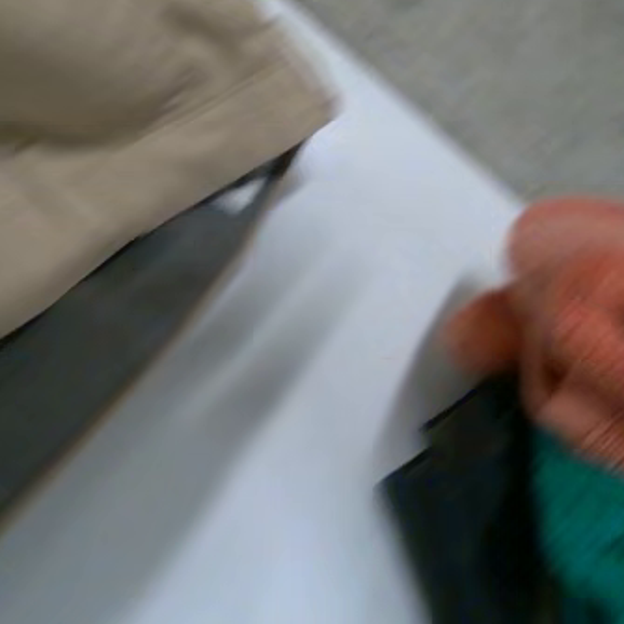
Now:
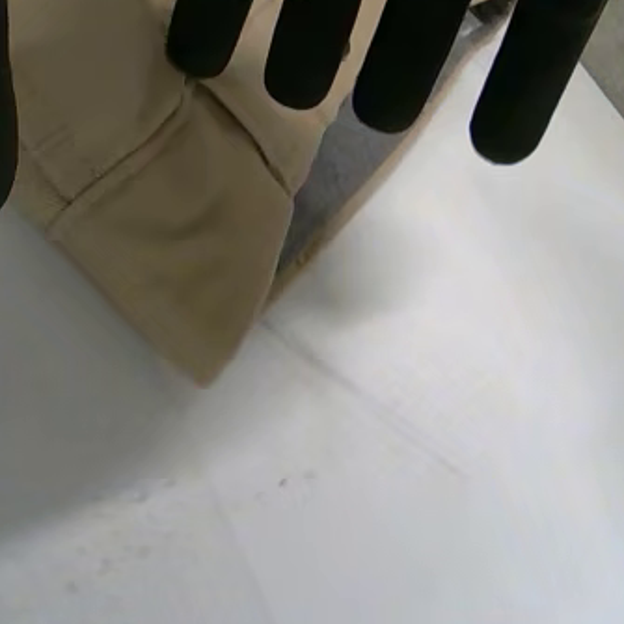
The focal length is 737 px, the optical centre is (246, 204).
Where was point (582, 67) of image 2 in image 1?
out of view
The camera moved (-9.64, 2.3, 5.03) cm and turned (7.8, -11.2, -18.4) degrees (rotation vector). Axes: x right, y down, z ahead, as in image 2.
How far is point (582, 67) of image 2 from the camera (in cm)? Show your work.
Same point in image 1: out of view, so can't triangulate
Depth: about 60.0 cm
